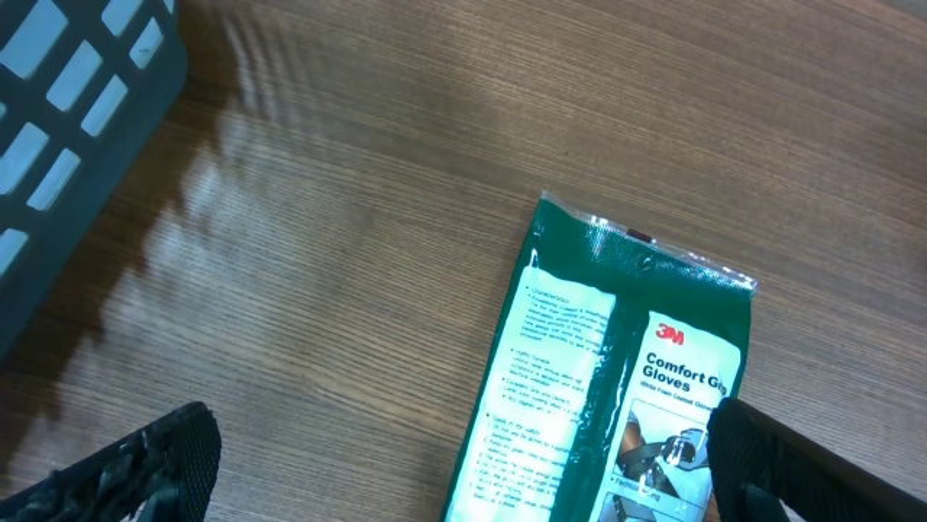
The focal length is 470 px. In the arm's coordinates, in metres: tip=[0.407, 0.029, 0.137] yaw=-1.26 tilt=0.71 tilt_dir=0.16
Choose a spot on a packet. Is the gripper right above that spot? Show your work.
Packet: at (619, 353)
Spot straight below the gripper: (425, 397)
Error right in the image ≈ 0.098 m
Error up in the image ≈ 0.023 m
Image right, in the arm's axes = (cos(yaw), sin(yaw)) = (cos(-1.26), sin(-1.26)) = (0.306, -0.952)
Image up, in the arm's axes = (-sin(yaw), cos(yaw)) = (0.952, 0.306)
Move = error right × image right + error up × image up = 0.098 × (0.306, -0.952) + 0.023 × (0.952, 0.306) = (0.052, -0.086) m
Target = tip + move = (0.407, 0.029) + (0.052, -0.086) = (0.459, -0.057) m
Distance to move = √(0.052² + (-0.086)²) = 0.100 m
Lined up (within 0.02 m)? 0.100 ≥ 0.02, so no
